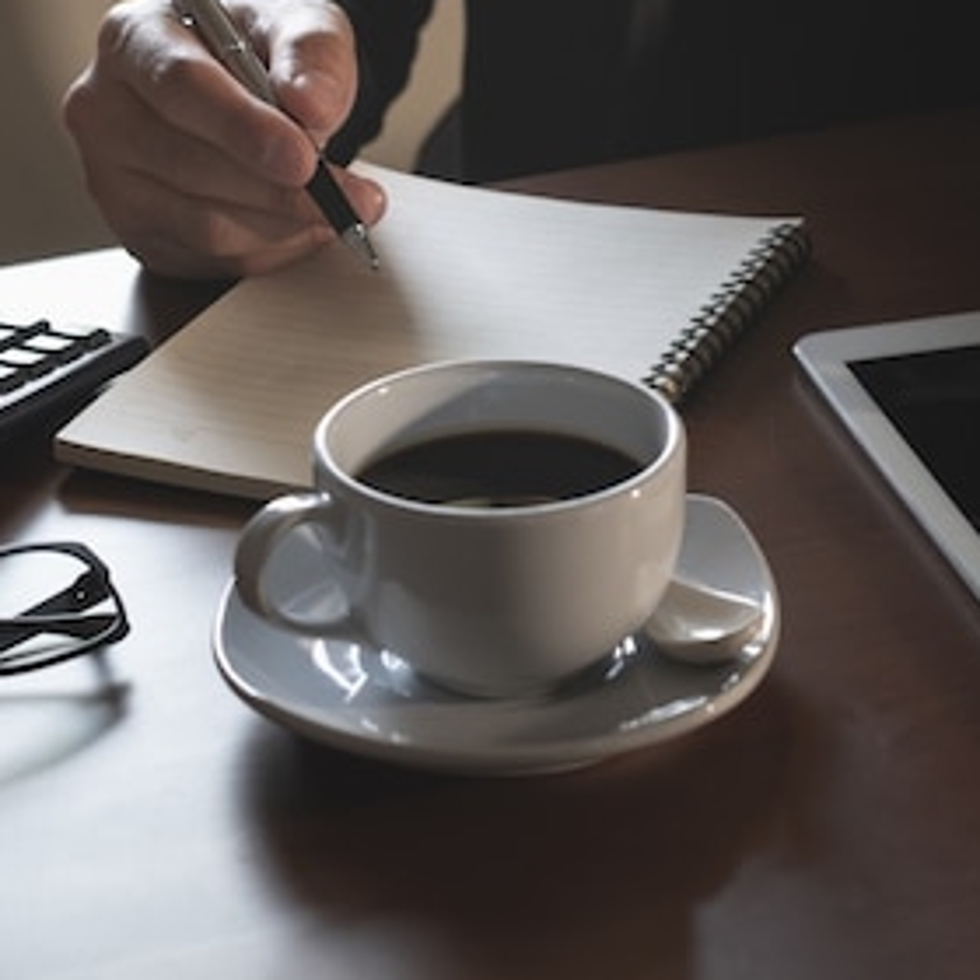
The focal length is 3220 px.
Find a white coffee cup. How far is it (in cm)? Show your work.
Position in the image: (491, 540)
Opposite edges: (236, 561), (684, 495)
Size in the image = √((684 - 236)² + (561 - 495)²) = 453 px
True size ≈ 10.7 cm
Distance = focal length · true size / size in the image = 3220 · 10.7 / 453 = 76.1 cm
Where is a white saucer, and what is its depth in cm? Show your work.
Position in the image: (495, 726)
Opposite edges: (236, 691), (775, 649)
Size in the image = √((775 - 236)² + (691 - 649)²) = 541 px
True size ≈ 12.9 cm
Distance = focal length · true size / size in the image = 3220 · 12.9 / 541 = 76.8 cm
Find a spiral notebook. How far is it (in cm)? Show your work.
Position in the image: (421, 316)
Opposite edges: (57, 435), (799, 225)
Size in the image = √((799 - 57)² + (435 - 225)²) = 771 px
True size ≈ 23.5 cm
Distance = focal length · true size / size in the image = 3220 · 23.5 / 771 = 98.1 cm
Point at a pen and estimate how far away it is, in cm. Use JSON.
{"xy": [236, 57], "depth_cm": 103.5}
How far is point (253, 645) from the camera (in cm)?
79.6
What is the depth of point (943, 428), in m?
0.90
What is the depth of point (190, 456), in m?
0.90
